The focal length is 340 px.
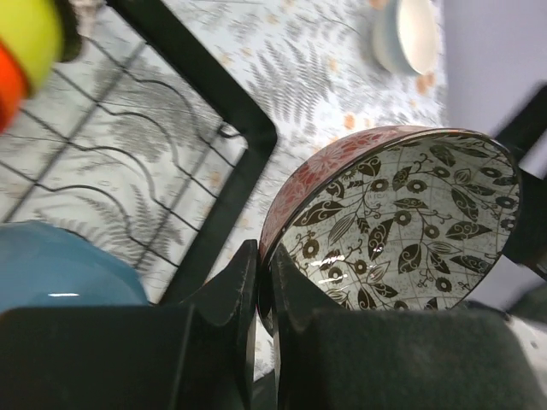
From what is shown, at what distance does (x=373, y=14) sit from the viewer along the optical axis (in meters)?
0.51

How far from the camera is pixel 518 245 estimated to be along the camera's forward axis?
206 mm

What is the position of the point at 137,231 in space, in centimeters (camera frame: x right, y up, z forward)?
(-11.1, -2.0, 28.7)

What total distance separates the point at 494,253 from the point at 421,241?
33 millimetres

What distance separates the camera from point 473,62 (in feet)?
2.16

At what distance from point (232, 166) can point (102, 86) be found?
0.438 ft

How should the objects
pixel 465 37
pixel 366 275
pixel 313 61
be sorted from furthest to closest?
1. pixel 465 37
2. pixel 313 61
3. pixel 366 275

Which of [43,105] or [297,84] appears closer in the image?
[43,105]

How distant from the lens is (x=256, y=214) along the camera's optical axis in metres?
0.37

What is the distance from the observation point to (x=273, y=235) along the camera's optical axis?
114mm

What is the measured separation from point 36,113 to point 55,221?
8.0 centimetres

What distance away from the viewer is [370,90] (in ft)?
1.65

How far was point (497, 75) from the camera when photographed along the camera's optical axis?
63.3cm

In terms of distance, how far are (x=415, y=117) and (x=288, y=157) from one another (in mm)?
328

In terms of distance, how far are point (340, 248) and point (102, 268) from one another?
0.12 metres

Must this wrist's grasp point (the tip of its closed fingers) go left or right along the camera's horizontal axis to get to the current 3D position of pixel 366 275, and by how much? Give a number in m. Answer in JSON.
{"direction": "right", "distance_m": 0.057}

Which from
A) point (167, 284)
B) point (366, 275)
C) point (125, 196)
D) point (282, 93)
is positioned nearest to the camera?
point (366, 275)

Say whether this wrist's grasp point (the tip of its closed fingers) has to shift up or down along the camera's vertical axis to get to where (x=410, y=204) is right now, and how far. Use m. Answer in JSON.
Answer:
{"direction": "up", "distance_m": 0.020}

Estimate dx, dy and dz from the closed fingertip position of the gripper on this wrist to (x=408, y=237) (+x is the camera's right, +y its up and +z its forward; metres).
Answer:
(0.077, 0.002, 0.028)

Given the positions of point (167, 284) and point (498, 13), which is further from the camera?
point (498, 13)

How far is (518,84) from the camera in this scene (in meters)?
0.61

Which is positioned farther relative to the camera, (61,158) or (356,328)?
(61,158)

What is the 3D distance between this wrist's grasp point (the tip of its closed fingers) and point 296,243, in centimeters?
2.9

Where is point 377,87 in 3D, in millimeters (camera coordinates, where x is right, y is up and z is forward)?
(171, 186, 515)

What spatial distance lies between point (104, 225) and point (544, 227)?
1.001ft

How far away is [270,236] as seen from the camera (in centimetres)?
11.7

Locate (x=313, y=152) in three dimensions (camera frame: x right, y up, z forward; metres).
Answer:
(0.059, 0.071, 0.425)
